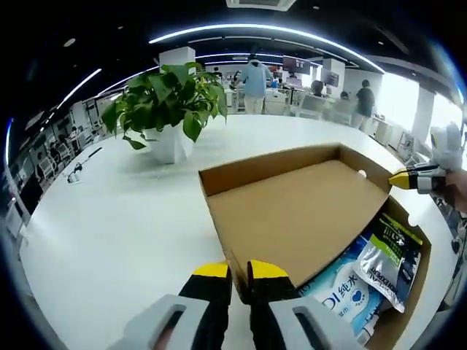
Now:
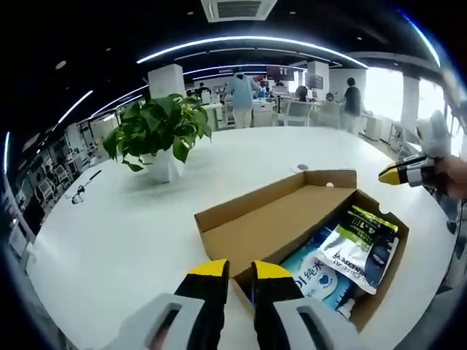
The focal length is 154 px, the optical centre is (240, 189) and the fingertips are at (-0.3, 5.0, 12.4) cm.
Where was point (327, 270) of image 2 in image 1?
[361, 285]
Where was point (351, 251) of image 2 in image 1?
[385, 266]
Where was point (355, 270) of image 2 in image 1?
[388, 286]
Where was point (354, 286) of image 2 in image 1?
[382, 302]
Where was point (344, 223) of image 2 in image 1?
[377, 232]
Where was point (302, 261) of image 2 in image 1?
[336, 274]
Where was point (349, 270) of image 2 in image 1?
[384, 287]
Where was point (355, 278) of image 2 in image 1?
[389, 296]
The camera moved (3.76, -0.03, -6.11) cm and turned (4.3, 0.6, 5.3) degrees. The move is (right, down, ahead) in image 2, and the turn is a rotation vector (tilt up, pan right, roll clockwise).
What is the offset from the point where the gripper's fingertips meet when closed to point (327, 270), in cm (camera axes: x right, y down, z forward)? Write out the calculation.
Match in image 1: (361, 285)
Lens distortion: too large to triangulate
Depth by eye ≈ 17.6 cm
Right of the camera ≈ 12.8 cm
Down from the camera ≈ 11.7 cm
Offset = (right, down, depth) − fingertips = (12.8, 11.7, 17.6) − (-0.3, 5.0, 12.4) = (13.1, 6.7, 5.2) cm
Is that point where the fingertips would close? no
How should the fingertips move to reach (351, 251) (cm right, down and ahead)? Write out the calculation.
Match in image 1: (385, 266)
Lens distortion: too large to triangulate
Depth by eye ≈ 17.3 cm
Right of the camera ≈ 16.6 cm
Down from the camera ≈ 9.3 cm
Offset = (right, down, depth) − fingertips = (16.6, 9.3, 17.3) − (-0.3, 5.0, 12.4) = (16.9, 4.3, 4.9) cm
Is that point where the fingertips would close? no
